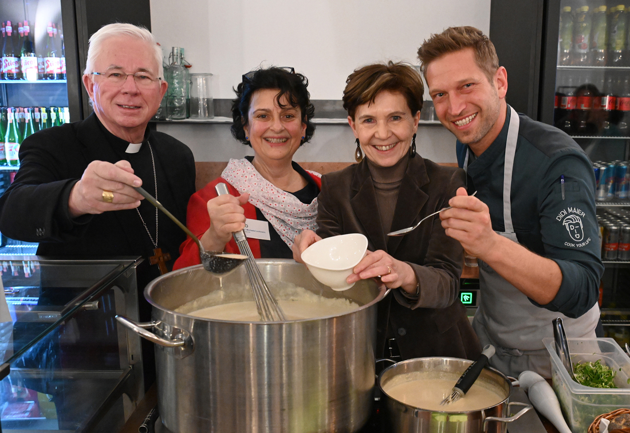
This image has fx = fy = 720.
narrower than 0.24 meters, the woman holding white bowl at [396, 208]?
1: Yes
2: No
2
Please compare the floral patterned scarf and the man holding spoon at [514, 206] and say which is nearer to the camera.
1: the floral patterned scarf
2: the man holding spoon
2
